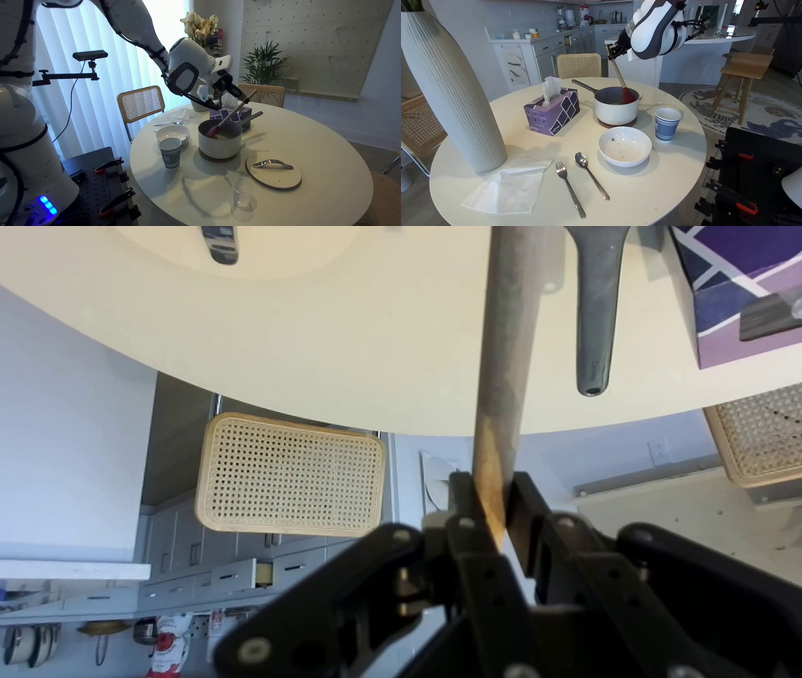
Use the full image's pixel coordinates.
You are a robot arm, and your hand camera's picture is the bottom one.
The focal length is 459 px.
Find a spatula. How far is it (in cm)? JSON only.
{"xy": [508, 339], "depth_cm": 13.2}
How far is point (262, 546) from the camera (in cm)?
260.1
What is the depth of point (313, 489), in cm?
113.2
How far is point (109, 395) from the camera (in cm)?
122.3
